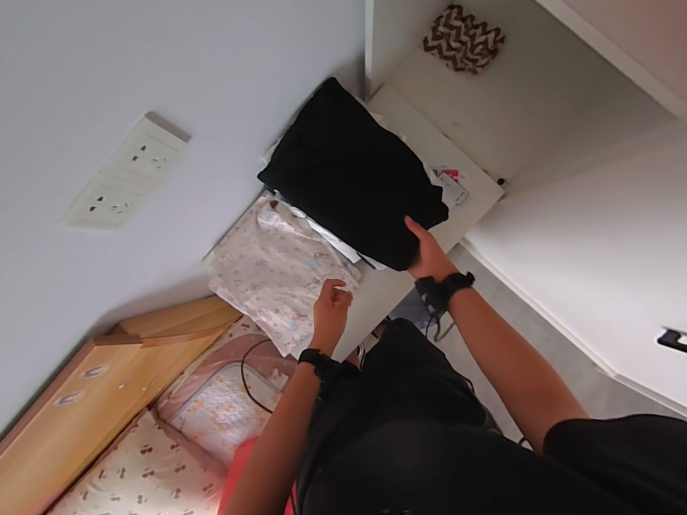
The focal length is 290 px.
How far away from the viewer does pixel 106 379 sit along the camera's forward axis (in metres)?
0.675

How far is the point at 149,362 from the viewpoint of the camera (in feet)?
2.574

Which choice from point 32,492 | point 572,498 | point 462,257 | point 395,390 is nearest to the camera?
point 572,498

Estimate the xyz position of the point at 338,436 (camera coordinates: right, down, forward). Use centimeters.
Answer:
(-0.8, 27.9, 45.8)

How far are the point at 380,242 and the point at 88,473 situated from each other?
1225mm

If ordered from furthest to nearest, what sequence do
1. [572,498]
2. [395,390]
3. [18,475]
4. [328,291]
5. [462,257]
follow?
[462,257] → [18,475] → [328,291] → [395,390] → [572,498]

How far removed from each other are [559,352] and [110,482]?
1787 millimetres

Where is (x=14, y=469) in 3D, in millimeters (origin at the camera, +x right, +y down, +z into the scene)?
(-755, 487, 675)

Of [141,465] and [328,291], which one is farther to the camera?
[141,465]

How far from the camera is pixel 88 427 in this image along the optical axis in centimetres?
78.1

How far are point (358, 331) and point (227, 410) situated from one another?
0.610 metres

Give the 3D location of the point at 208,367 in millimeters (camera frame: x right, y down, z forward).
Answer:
(-453, 369, 987)

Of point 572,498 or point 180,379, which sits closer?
point 572,498

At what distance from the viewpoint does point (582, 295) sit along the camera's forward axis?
38.06 inches

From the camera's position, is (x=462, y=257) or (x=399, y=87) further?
(x=462, y=257)

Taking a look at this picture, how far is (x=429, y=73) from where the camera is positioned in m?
0.745

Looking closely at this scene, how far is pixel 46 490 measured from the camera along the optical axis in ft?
2.797

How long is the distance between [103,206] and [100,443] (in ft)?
2.979

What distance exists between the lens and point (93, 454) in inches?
36.01

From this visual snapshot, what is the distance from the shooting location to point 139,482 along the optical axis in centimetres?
91.0

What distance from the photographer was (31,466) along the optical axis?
0.712 meters

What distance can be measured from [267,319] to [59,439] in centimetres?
58.4

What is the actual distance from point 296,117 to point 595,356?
1454 millimetres
